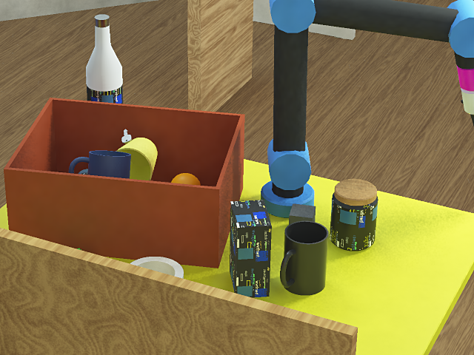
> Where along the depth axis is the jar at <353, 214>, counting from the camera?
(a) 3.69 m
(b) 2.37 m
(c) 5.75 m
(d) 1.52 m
b
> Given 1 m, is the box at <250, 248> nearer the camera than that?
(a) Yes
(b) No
b
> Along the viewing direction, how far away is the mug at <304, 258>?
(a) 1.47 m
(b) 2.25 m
b
